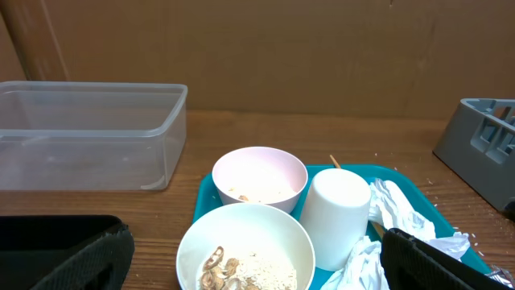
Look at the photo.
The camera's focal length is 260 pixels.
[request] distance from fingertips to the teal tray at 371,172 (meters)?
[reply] 0.350
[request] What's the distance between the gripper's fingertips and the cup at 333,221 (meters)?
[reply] 0.163
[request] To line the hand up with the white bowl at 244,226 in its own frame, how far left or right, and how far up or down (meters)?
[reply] 0.015 to the left and 0.126 down
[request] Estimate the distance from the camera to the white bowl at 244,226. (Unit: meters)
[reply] 0.276
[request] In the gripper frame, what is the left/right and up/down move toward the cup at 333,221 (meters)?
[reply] 0.069 to the right and 0.094 down
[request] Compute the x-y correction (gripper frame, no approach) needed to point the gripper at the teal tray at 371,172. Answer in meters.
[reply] 0.173 to the right and 0.140 down
